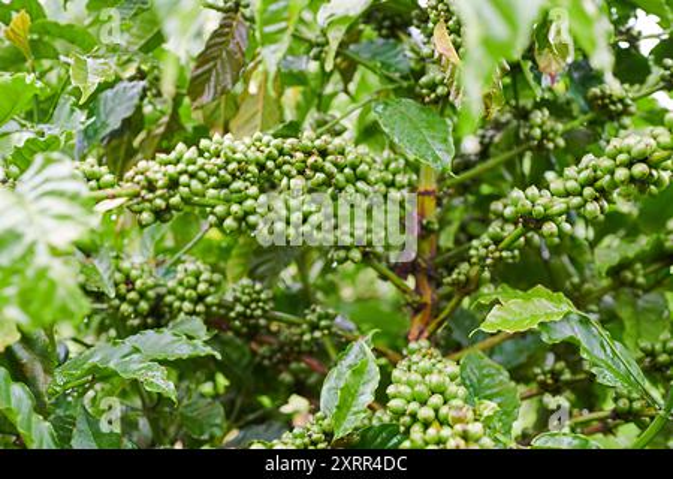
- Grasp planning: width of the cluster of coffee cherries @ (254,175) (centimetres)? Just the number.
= 5.8
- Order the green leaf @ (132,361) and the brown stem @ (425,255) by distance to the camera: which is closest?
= green leaf
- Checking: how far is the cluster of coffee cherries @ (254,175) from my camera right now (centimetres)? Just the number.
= 80.7
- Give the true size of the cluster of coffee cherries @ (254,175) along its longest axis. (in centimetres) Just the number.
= 18.1
